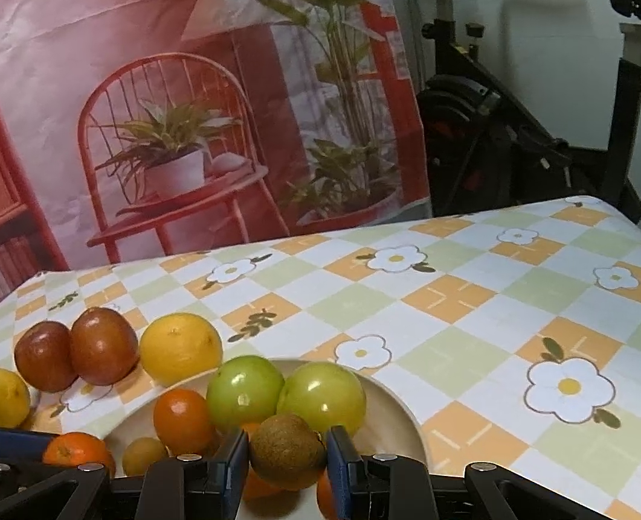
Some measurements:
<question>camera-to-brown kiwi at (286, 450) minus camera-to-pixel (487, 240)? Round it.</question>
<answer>Close to -30 centimeters.</answer>
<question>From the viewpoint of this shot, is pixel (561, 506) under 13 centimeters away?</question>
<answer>yes</answer>
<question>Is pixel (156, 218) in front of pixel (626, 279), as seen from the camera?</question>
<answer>no</answer>
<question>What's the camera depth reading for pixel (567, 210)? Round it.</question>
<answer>Pixel (567, 210) sits about 46 centimeters away.</answer>
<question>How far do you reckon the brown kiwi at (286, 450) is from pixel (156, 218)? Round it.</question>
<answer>It comes to 97 centimeters.</answer>
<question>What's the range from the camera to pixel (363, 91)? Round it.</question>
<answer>I'd estimate 119 centimeters.</answer>
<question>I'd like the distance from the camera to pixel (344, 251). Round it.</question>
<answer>Maybe 47 centimeters.</answer>
